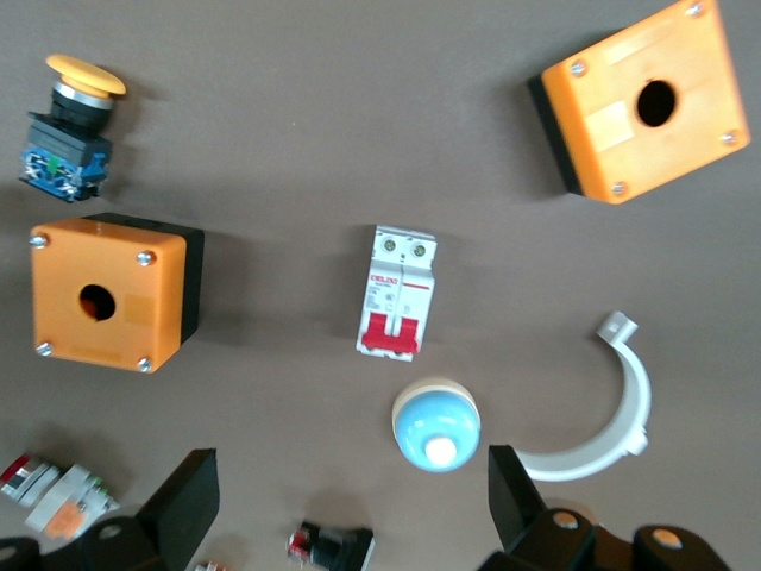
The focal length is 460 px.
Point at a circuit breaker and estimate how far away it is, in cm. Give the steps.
Position in the image: (396, 292)
Edges: (365, 288), (432, 299)
Size in the image = √((432 − 365)² + (299 − 288)²) = 68 px
Physical size ≈ 3.7 cm
Depth = focal length × physical size / size in the image = 460 × 3.7 / 68 = 25.0 cm
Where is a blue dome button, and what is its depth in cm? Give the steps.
Position in the image: (436, 425)
Edges: (422, 381), (451, 470)
Size in the image = √((451 − 422)² + (470 − 381)²) = 94 px
Physical size ≈ 6.3 cm
Depth = focal length × physical size / size in the image = 460 × 6.3 / 94 = 30.8 cm
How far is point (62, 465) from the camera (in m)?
0.37
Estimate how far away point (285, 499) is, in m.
0.37
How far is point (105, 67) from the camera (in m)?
0.28
